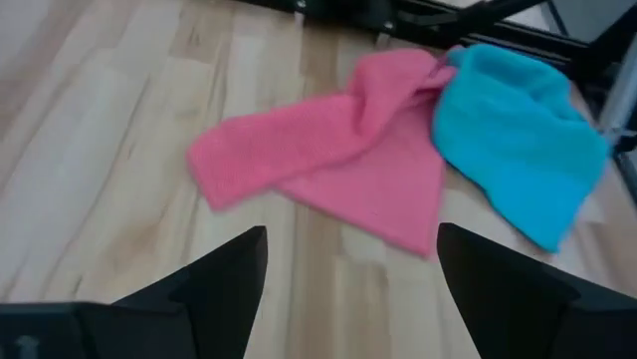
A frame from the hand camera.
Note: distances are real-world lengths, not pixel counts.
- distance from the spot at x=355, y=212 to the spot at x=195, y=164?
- It's about 14.1 cm.
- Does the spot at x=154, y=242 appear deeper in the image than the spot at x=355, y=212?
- no
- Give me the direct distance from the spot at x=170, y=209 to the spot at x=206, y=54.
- Around 17.6 cm, point to point.
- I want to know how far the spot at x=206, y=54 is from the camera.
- Maybe 33.3 cm.
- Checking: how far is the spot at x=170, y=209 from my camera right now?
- I'd say 25.0 cm.
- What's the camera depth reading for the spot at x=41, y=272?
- 21.0 cm.
